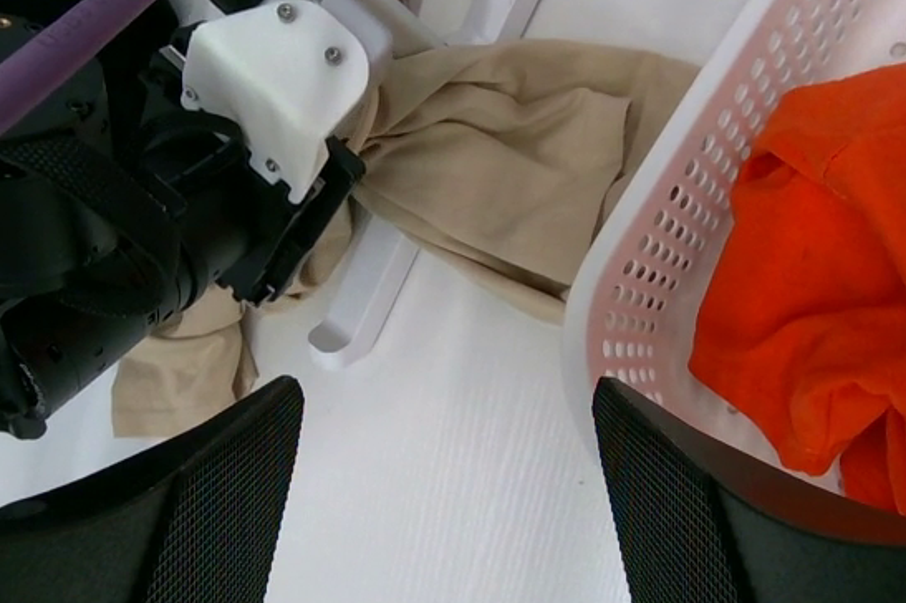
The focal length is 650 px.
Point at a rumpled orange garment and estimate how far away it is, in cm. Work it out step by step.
Pixel: (812, 323)
Endpoints: (833, 82), (833, 464)
Size in pixels = 464 - 82 = 382 px
True size: about 14.3 cm
Depth = focal length * true size / size in pixels = 650 * 14.3 / 382 = 24.3 cm
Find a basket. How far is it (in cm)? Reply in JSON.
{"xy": [663, 241], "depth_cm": 26.9}
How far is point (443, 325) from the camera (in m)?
0.380
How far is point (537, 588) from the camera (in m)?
0.331
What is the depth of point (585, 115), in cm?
33.4
